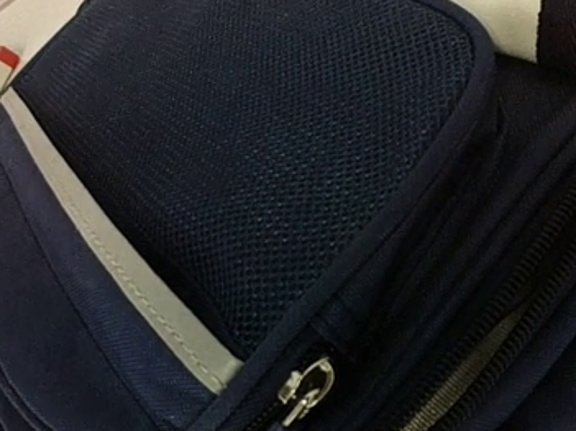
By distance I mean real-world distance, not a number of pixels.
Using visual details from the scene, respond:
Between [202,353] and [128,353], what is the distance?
23 mm

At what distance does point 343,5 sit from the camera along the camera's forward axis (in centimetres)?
15.5

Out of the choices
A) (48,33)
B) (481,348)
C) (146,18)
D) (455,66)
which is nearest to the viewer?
(481,348)

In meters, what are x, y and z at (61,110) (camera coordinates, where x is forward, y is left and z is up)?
(0.214, 0.091, 0.043)

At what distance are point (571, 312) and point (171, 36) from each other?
159 mm

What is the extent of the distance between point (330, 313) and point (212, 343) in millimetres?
27

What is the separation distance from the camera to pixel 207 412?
0.11 m

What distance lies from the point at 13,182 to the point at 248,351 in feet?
0.46

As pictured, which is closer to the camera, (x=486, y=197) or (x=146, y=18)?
(x=486, y=197)

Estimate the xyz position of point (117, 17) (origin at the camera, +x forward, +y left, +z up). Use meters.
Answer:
(0.233, 0.076, 0.088)

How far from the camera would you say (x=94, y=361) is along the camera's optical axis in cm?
13.8

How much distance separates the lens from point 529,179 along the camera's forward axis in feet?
0.37

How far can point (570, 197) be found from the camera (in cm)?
10.9

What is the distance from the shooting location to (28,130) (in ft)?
0.72

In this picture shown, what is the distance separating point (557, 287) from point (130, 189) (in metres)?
0.12

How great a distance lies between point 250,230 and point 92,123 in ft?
0.32

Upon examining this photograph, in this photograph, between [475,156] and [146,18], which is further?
[146,18]

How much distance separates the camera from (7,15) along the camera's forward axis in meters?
0.55

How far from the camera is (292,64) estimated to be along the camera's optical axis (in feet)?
0.50

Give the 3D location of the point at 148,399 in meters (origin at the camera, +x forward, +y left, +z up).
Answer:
(0.122, 0.033, -0.041)

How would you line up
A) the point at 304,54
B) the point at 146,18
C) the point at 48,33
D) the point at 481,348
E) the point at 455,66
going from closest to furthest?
the point at 481,348 → the point at 455,66 → the point at 304,54 → the point at 146,18 → the point at 48,33

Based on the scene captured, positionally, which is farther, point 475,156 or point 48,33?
point 48,33

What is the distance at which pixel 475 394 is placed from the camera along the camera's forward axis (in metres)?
0.10
